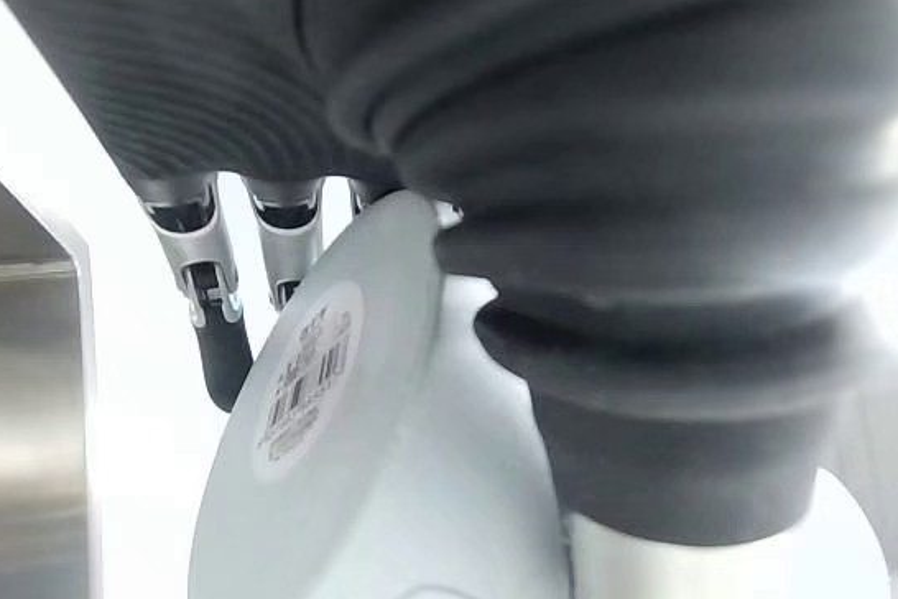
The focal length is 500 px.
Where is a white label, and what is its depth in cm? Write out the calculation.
Position in the image: (313, 374)
Opposite edges: (265, 481), (353, 284)
Size in the image = √((353 − 265)² + (481 − 284)²) = 216 px
Actual size ≈ 4.5 cm
Depth = focal length × actual size / size in the image = 500 × 4.5 / 216 = 10.4 cm
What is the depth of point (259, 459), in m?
0.111
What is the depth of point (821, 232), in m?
0.044
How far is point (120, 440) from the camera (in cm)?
39.3
